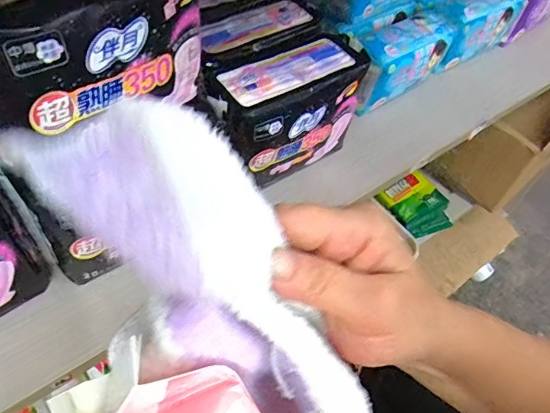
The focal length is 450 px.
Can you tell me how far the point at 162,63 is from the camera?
1.036 ft

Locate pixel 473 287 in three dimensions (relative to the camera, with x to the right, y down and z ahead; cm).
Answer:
(59.6, 24.4, 133.8)

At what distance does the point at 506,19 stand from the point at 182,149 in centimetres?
71.2

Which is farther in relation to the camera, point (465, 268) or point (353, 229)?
point (465, 268)

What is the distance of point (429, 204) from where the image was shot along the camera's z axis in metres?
0.91

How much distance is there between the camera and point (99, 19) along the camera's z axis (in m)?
0.27

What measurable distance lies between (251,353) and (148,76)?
0.21 m

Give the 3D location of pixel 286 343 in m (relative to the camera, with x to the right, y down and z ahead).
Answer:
(0.005, 0.060, 0.195)

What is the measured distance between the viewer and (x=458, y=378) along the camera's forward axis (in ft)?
0.78

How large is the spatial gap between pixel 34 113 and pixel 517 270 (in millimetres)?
1452

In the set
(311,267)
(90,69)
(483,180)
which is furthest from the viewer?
(483,180)

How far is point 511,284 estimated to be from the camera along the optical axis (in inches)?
53.57

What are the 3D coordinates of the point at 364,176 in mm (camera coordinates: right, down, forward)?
(113, -39, 567)

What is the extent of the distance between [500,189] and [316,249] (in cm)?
82.8

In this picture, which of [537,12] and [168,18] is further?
[537,12]

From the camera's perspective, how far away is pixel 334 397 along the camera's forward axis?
210 millimetres

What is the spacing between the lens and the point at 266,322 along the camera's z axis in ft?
0.62

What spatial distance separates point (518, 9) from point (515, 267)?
0.93 m

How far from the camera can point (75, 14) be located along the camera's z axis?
254 millimetres

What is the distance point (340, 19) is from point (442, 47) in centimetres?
14.4

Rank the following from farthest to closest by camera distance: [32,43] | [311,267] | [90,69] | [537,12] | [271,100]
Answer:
[537,12] > [271,100] > [90,69] > [32,43] > [311,267]

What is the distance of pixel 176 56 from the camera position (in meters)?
0.32

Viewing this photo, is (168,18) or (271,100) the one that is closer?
(168,18)
